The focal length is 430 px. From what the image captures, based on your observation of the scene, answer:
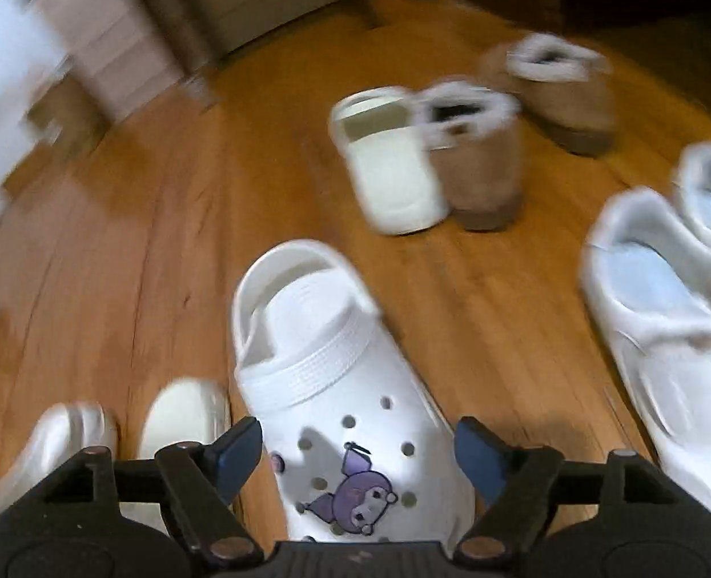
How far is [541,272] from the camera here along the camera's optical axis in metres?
0.306

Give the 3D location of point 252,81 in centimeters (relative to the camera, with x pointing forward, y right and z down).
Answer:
(85.2, -22.8, -46.6)

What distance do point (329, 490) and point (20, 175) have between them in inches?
81.49

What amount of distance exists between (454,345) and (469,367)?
22 millimetres

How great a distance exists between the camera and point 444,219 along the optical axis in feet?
1.240

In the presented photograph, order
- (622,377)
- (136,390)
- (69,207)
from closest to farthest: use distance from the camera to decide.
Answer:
1. (622,377)
2. (136,390)
3. (69,207)

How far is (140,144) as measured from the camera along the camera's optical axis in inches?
36.38

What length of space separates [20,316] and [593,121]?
3.266ft

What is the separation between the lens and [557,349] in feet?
0.869

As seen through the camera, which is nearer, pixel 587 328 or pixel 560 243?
pixel 587 328

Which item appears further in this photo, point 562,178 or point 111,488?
point 562,178

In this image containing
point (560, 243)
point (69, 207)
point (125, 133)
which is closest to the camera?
point (560, 243)

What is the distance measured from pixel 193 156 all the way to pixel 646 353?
0.737 metres

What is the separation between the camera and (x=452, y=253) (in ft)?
1.148

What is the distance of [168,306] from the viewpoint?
1.504ft

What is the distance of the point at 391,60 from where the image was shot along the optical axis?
0.656 m

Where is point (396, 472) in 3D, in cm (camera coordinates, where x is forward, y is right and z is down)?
(19.1, 1.9, 8.8)

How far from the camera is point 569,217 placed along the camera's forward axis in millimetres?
327

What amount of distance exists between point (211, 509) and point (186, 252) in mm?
494

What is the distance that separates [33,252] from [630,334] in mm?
1183

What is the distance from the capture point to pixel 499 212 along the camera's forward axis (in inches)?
13.13

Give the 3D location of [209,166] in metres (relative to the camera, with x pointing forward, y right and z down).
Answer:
(0.648, -0.238, -0.203)

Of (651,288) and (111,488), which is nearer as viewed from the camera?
(111,488)
